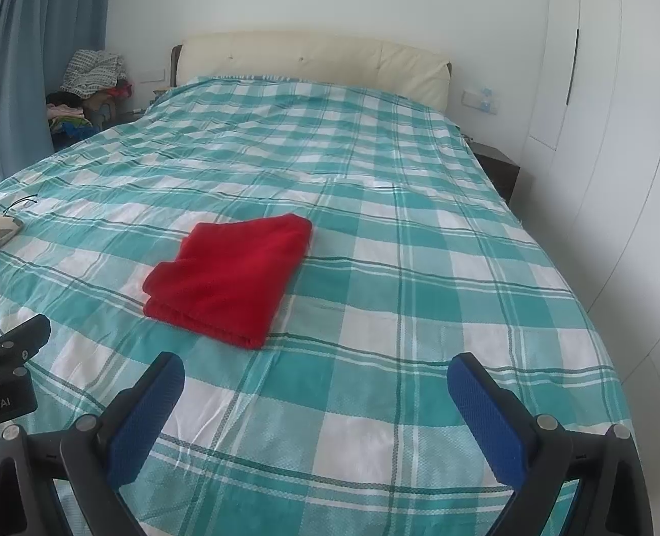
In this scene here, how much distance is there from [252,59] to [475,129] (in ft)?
4.685

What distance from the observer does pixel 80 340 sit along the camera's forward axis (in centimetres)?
31.7

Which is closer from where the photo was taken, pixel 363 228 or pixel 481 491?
pixel 481 491

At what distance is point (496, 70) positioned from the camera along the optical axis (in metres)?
1.458

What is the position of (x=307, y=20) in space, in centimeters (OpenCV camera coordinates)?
(-11.2, -147.4, 143.3)

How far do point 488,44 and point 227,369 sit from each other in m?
2.105

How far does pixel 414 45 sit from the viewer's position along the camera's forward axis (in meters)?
1.458

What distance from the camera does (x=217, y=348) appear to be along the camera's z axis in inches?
14.11

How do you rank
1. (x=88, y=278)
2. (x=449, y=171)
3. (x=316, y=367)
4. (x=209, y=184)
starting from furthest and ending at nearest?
(x=449, y=171), (x=209, y=184), (x=88, y=278), (x=316, y=367)

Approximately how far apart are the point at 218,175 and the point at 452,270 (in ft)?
2.056

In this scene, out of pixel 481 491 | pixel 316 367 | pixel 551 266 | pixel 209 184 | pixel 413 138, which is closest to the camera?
pixel 481 491

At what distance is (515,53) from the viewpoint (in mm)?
1352

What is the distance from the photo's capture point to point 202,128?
46.81 inches

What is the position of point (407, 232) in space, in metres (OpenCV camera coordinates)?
(0.154, -0.069, 0.611)

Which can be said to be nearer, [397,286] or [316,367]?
[316,367]

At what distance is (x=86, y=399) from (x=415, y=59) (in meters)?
1.892

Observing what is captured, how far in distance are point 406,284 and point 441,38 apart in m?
1.744

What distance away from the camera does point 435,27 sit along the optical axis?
1.366m

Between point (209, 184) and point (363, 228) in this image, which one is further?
point (209, 184)

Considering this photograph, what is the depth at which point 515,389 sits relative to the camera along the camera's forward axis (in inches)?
13.32

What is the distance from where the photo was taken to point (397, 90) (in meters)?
1.483

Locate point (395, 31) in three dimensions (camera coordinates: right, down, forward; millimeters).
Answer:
(400, -1378, 1421)

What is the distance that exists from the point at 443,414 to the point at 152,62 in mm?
2524
